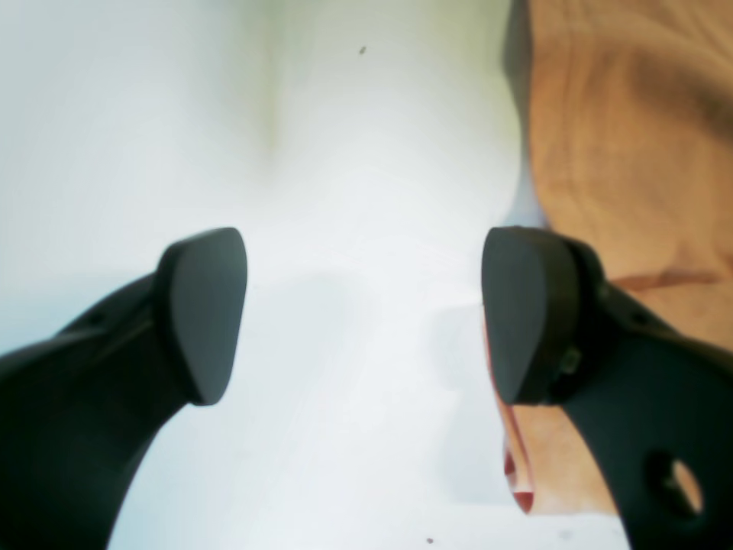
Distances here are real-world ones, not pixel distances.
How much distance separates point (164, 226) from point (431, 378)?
0.392 ft

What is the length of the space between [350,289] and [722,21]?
0.598 ft

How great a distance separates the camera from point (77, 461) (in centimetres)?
6.3

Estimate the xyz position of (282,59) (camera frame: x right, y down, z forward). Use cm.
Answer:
(-3.2, -8.3, 16.1)

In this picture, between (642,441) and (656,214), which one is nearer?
(642,441)

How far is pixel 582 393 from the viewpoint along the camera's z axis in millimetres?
78

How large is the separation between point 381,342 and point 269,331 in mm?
44

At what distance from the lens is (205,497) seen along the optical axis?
6.57 inches

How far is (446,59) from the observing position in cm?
16.0

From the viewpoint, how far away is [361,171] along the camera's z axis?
0.530ft

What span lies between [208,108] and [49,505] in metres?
0.142

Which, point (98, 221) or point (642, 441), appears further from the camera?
point (98, 221)

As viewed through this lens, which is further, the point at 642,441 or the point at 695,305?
the point at 695,305

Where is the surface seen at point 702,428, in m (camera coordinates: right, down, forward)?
(0.047, 0.021, 0.056)

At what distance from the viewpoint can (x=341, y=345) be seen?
163 millimetres

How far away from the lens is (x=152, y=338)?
75 millimetres

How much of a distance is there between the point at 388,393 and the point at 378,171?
87 millimetres

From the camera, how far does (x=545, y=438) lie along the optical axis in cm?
15.6

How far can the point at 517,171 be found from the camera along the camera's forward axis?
161 mm

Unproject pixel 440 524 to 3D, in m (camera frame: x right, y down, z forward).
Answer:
(0.030, 0.099, 0.163)

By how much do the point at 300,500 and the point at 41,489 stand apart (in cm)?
12.5
